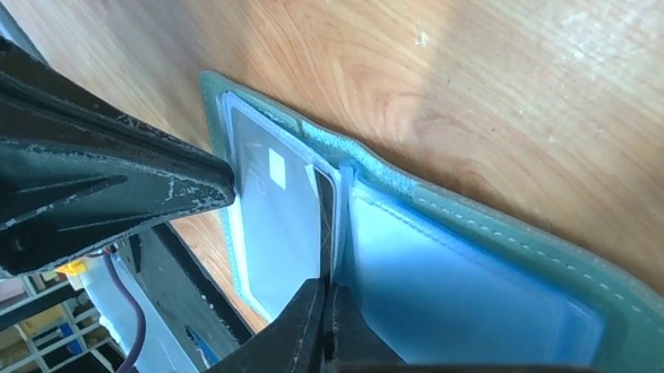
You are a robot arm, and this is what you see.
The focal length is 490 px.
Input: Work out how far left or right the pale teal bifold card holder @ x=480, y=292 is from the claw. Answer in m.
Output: 0.034 m to the right
